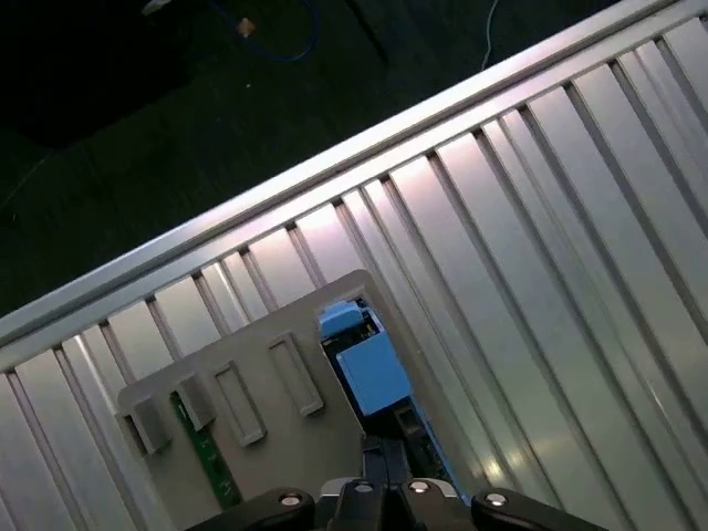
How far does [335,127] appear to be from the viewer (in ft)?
3.849

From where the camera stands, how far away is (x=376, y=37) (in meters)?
1.193

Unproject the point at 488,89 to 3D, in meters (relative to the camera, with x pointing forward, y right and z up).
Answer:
(0.334, 0.103, 0.140)

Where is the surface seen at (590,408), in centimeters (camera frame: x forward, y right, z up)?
(32.2, 17.5, -10.2)

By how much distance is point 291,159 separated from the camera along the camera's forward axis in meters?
1.167

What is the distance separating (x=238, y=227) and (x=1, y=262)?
47.07 inches

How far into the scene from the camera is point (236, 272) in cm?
32.9

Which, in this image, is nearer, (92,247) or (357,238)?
(357,238)

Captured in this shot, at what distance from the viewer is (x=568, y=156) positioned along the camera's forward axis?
332 mm

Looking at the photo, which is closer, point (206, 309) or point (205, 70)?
point (206, 309)

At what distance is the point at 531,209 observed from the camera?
1.083 ft

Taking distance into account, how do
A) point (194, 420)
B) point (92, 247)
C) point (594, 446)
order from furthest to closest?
point (92, 247), point (594, 446), point (194, 420)

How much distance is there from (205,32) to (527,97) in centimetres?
114.8

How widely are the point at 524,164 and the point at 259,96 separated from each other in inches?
39.88

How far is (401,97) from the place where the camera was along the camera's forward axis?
46.43 inches

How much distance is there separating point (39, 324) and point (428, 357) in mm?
297

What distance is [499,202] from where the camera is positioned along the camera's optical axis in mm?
331

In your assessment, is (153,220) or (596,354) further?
(153,220)

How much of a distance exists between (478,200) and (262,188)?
6.45 inches

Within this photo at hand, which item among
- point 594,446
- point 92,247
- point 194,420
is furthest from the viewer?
point 92,247

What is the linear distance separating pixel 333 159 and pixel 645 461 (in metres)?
0.323

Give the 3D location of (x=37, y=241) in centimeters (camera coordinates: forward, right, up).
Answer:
(116.6, -85.5, 7.9)

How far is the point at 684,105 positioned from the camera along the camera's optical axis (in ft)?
1.096
